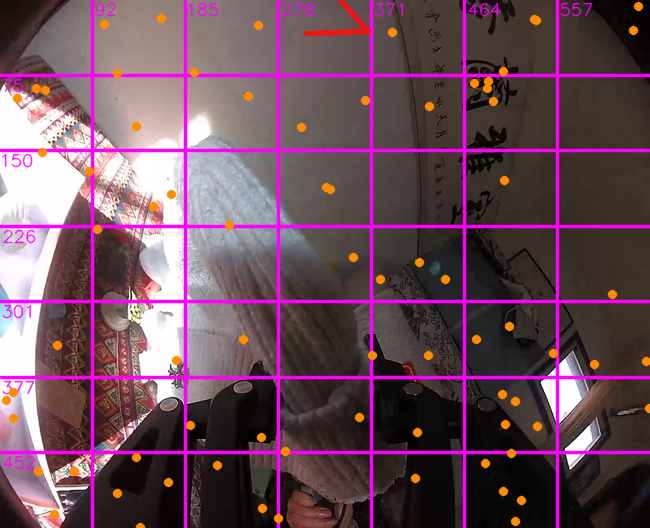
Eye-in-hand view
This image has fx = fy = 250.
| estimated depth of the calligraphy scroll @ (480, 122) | 76.5 cm |
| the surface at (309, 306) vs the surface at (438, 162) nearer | the surface at (309, 306) |
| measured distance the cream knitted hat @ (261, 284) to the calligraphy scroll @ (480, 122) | 117.0 cm |
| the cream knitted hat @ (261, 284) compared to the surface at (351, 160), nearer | the cream knitted hat @ (261, 284) |
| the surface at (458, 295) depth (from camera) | 134.5 cm |
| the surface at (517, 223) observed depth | 159.5 cm |
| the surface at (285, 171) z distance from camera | 73.1 cm |
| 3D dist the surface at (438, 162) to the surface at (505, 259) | 104.2 cm |
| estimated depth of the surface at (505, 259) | 143.8 cm |
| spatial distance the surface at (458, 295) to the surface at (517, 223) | 100.5 cm |
